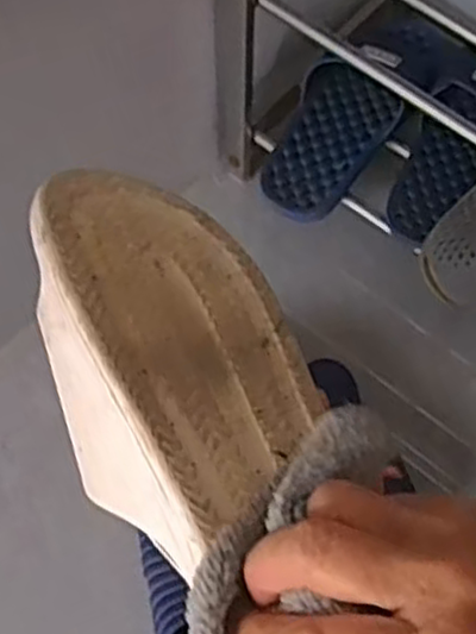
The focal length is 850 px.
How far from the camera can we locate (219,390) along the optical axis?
0.342 meters

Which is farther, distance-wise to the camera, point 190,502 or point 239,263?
point 239,263

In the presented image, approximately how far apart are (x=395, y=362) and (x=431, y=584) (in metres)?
0.477

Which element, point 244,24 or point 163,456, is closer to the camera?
point 163,456

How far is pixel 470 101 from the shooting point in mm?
696

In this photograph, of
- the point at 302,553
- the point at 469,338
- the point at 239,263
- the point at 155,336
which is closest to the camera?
the point at 302,553

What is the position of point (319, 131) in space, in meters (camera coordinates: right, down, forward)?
(0.068, -0.153, 0.708)

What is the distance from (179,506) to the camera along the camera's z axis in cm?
30.5

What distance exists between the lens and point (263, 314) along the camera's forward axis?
0.378 metres

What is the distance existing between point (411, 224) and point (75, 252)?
1.263ft

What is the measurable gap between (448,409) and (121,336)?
43.1 cm

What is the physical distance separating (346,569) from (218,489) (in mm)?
78

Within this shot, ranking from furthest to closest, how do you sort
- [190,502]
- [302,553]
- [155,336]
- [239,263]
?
[239,263], [155,336], [190,502], [302,553]

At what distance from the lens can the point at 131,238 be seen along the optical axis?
363 mm

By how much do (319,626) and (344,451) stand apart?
0.076m

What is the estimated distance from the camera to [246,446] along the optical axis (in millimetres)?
334

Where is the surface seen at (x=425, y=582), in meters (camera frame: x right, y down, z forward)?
(0.055, 0.078, 0.244)

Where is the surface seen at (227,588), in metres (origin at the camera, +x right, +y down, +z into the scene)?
(-0.003, 0.090, 0.277)

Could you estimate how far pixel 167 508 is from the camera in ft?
1.015

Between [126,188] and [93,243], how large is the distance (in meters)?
0.043

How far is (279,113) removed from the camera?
0.735 metres

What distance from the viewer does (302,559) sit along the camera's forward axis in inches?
9.85
